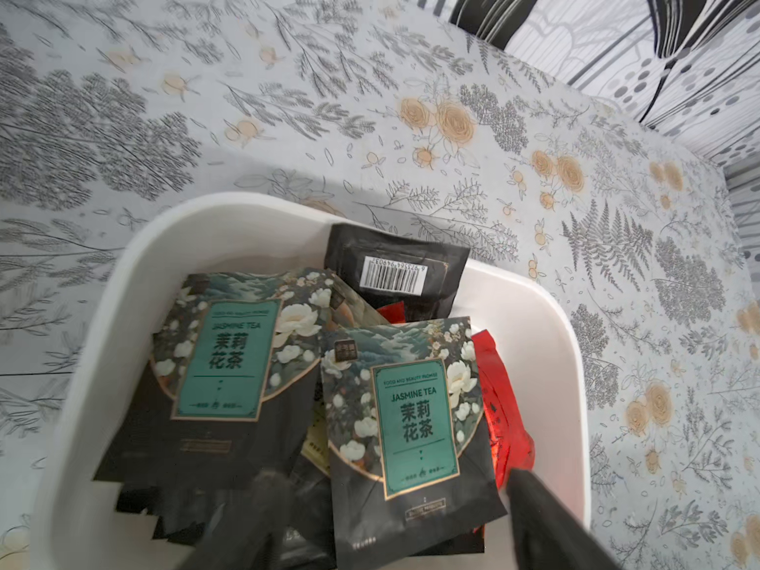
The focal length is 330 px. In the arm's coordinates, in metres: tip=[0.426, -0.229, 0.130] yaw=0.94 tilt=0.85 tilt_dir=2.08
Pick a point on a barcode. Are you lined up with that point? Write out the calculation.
Barcode: pixel (393, 271)
Going straight down, the gripper lands at: (342, 461)
Error right in the image ≈ 0.026 m
Error up in the image ≈ 0.082 m
Image right, in the arm's axes = (cos(yaw), sin(yaw)) = (cos(0.94), sin(0.94)) = (0.590, 0.808)
Image up, in the arm's axes = (-sin(yaw), cos(yaw)) = (-0.808, 0.590)
Move = error right × image right + error up × image up = 0.026 × (0.590, 0.808) + 0.082 × (-0.808, 0.590) = (-0.051, 0.069) m
New position = tip + move = (0.426, -0.229) + (-0.051, 0.069) = (0.375, -0.160) m
Distance to move = √((-0.051)² + 0.069²) = 0.086 m
Lined up (within 0.02 m)? 0.086 ≥ 0.02, so no
